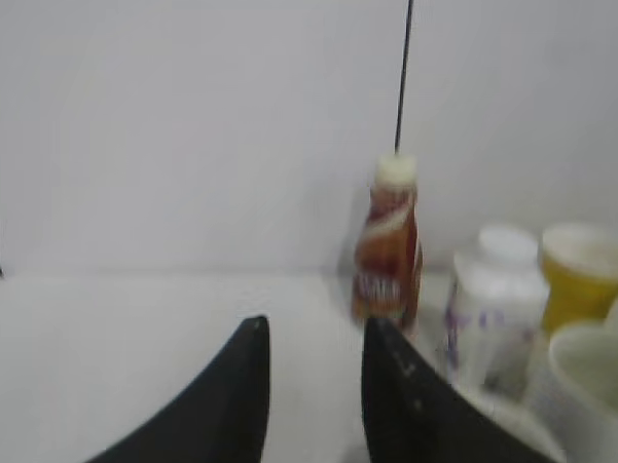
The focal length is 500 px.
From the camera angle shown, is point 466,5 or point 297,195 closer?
point 466,5

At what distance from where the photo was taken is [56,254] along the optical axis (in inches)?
19.49

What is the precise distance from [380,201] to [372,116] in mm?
91

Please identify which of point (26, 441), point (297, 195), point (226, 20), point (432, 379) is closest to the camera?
point (432, 379)

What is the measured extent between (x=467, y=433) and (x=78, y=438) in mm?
335

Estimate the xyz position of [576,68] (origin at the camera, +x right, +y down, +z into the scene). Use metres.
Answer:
(0.222, -0.136, 0.423)

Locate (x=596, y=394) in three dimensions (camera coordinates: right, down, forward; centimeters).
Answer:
(18.5, 10.5, 33.3)

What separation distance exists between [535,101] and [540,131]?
0.099ft

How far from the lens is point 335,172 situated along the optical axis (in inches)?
18.18

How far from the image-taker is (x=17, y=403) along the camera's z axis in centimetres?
36.3

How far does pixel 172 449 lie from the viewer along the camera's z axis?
68mm

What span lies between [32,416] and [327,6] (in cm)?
36.7

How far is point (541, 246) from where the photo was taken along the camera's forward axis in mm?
417

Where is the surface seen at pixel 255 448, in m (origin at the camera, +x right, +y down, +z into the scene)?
(-0.010, 0.042, 0.099)

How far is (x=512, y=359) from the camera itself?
0.364 m

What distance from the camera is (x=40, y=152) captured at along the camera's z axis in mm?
442

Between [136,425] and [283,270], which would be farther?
[283,270]

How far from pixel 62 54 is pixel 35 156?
9.6 centimetres

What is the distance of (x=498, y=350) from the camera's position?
0.359 m

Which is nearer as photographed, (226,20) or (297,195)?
(226,20)

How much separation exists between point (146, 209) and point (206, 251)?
0.227 ft

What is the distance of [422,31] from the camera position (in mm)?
403

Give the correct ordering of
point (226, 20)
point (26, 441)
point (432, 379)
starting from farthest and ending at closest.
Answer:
point (226, 20)
point (26, 441)
point (432, 379)
